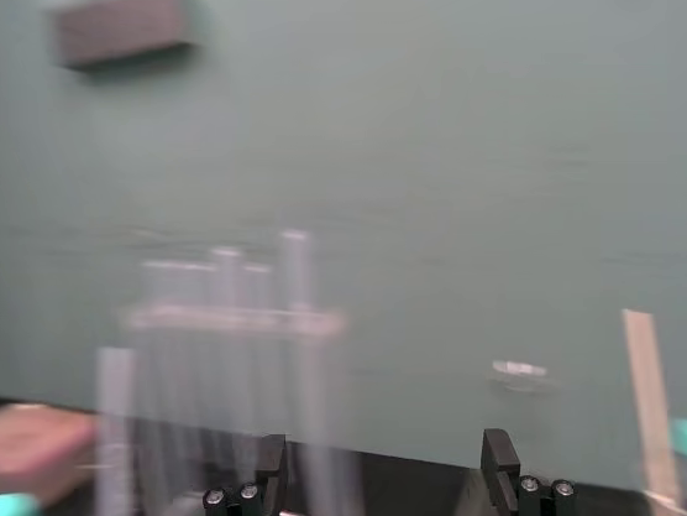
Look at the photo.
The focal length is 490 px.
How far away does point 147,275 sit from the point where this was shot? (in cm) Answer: Point 147,275 sits about 90.1 cm away.
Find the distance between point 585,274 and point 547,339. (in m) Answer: Around 0.101 m.
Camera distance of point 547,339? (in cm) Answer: I'd say 64.9 cm.
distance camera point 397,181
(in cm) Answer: Looks like 69.4 cm.
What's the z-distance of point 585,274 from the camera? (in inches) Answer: About 24.3 in.
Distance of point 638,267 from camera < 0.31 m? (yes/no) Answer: no
